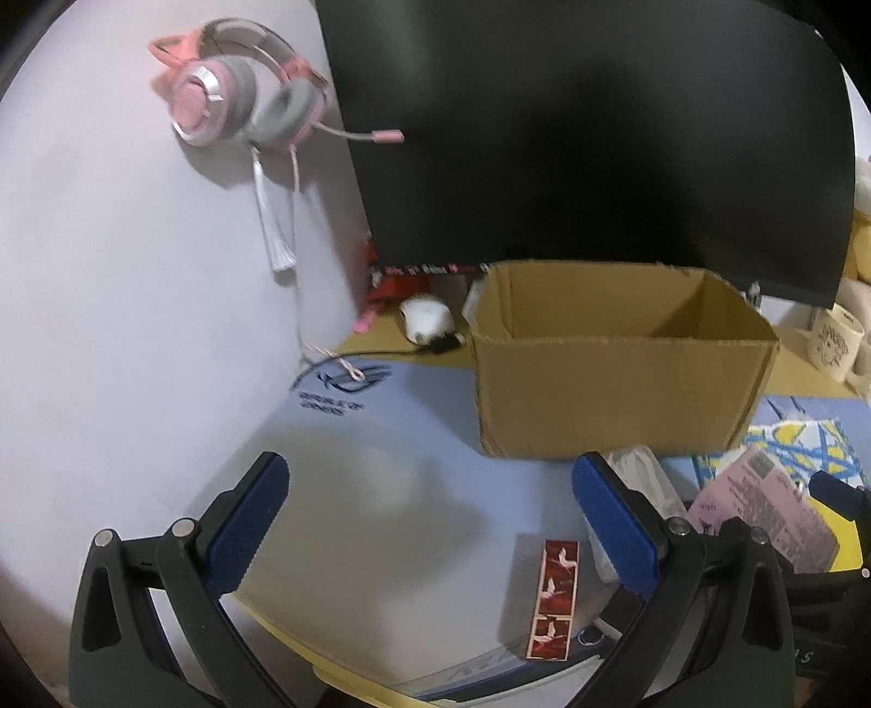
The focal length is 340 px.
Q1. Assuming x increases rightward, does the pink cat-ear headset have a larger x-coordinate than the image's centre pixel?
A1. no

Q2. With zero at the image's left edge, would a horizontal ruler reading at the white mouse exceed one at the pink cat-ear headset?
A2. yes

Q3. Say someone nudges the cardboard box seen at x=603, y=357 straight toward the middle of the picture. Would it slide left or right?
A3. left

Q4. If the camera's view of one object were obstructed by the other after lining them up, which would be doing the obstructing, the pink cat-ear headset or the white mouse?
A4. the pink cat-ear headset

